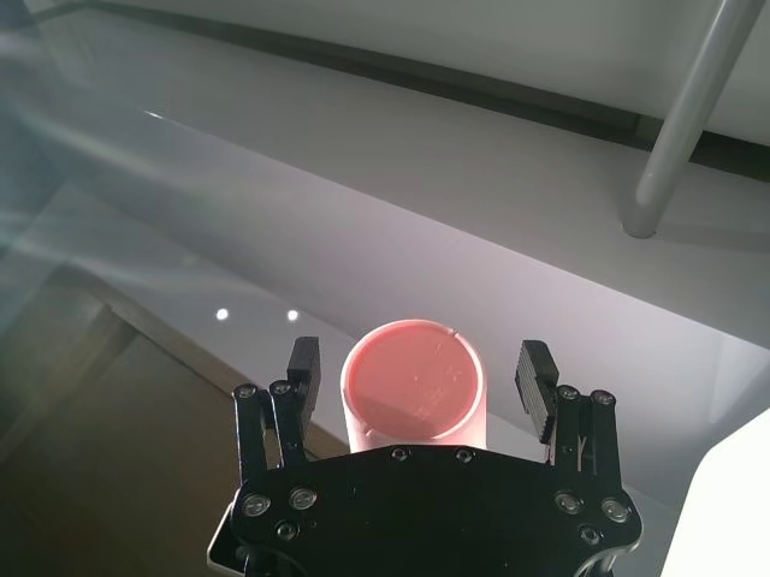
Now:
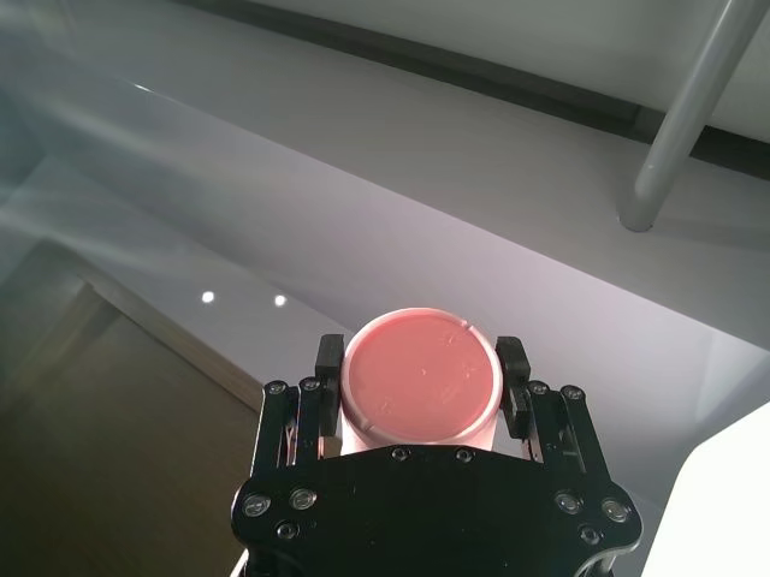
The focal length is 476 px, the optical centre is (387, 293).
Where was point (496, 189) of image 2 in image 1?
[500, 201]
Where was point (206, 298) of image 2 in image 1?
[220, 315]
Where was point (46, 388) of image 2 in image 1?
[68, 409]
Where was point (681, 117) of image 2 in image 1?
[677, 125]
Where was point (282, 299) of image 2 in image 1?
[294, 314]
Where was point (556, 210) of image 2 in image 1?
[560, 220]
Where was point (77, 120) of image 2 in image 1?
[93, 148]
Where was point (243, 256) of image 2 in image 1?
[256, 273]
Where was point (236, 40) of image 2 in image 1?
[243, 65]
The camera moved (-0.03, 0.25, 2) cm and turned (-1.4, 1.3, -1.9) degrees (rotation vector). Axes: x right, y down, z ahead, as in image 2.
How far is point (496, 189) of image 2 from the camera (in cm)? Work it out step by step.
Match in image 1: (500, 201)
Lens distortion: small
Without the rotation = (500, 201) rotated by (1.4, -1.3, 1.9) degrees = (492, 193)
Parallax in x = 492 - 496 = -4 px, too small to triangulate
Depth ≈ 78.2 cm
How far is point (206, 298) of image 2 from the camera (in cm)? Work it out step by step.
Match in image 1: (220, 315)
Lens distortion: small
Without the rotation = (220, 315) rotated by (1.4, -1.3, 1.9) degrees = (207, 298)
Parallax in x = 207 - 206 = 1 px, too small to triangulate
Depth ≈ 145.5 cm
